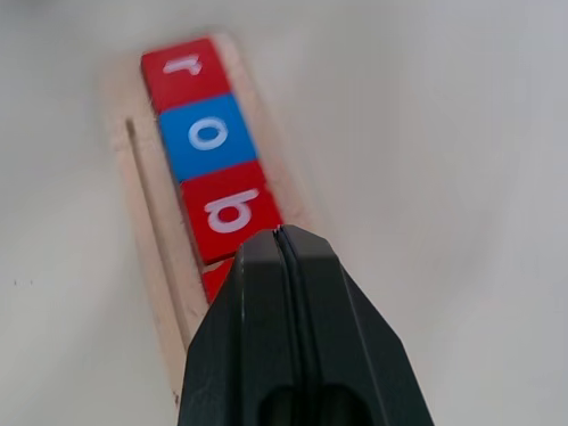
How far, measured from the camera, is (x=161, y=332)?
158mm

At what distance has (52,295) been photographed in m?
0.163

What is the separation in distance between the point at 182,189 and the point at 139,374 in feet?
0.230

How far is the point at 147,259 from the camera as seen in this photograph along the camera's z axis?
16.9 centimetres

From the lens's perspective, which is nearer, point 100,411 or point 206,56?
point 100,411

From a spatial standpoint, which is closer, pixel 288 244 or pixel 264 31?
pixel 288 244

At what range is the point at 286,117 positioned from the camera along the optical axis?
19.4 centimetres

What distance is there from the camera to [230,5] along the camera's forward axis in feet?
0.729

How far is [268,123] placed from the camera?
192mm

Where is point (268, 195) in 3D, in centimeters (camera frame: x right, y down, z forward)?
(-0.6, -0.7, 17.4)

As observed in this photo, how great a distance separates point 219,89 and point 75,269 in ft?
0.314

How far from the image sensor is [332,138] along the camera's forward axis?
19.0 cm

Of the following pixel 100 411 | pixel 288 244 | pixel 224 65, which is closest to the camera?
pixel 288 244

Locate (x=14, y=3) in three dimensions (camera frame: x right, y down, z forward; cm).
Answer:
(-14.0, -10.9, 22.1)

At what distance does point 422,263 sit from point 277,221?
0.056m

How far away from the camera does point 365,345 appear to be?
65mm

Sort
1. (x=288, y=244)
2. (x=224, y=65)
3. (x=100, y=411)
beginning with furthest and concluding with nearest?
(x=224, y=65) → (x=100, y=411) → (x=288, y=244)

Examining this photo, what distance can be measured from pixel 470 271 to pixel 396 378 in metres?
0.120

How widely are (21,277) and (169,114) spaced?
0.088 metres

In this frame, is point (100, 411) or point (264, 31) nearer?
point (100, 411)

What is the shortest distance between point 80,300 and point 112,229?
29mm

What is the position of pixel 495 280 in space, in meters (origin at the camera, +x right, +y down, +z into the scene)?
(0.078, 0.025, 0.169)

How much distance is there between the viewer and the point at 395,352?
6.7cm
